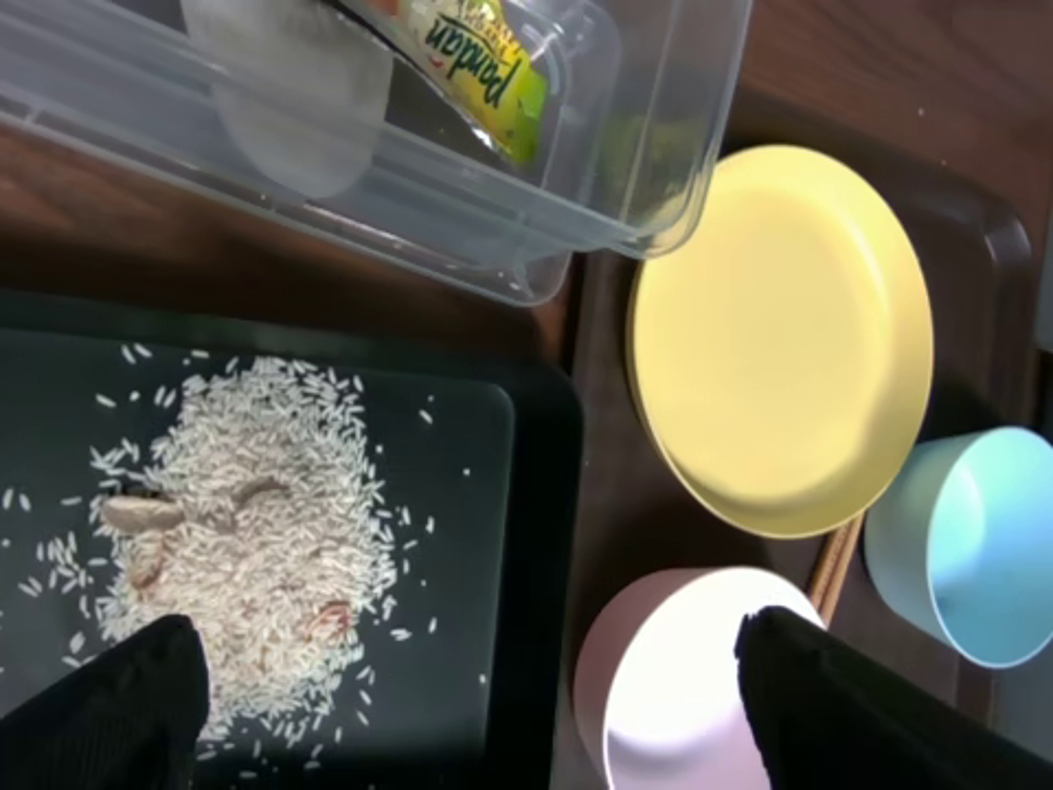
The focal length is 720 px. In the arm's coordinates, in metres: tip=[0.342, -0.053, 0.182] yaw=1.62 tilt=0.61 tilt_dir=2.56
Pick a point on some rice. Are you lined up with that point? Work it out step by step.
Rice: pixel (253, 547)
Going straight down, the gripper lands at: (275, 497)
Error right in the image ~ -0.007 m
Error up in the image ~ -0.017 m
Image right, in the arm's axes = (cos(yaw), sin(yaw)) = (cos(1.62), sin(1.62)) = (-0.049, 0.999)
Image up, in the arm's axes = (-sin(yaw), cos(yaw)) = (-0.999, -0.049)
Move = error right * image right + error up * image up = -0.007 * (-0.049, 0.999) + (-0.017) * (-0.999, -0.049) = (0.017, -0.006) m
New position = tip + move = (0.342, -0.053) + (0.017, -0.006) = (0.359, -0.059) m
Length of the move = sqrt(0.017**2 + (-0.006)**2) = 0.018 m
Lined up (within 0.02 m)? 0.018 < 0.02, so yes
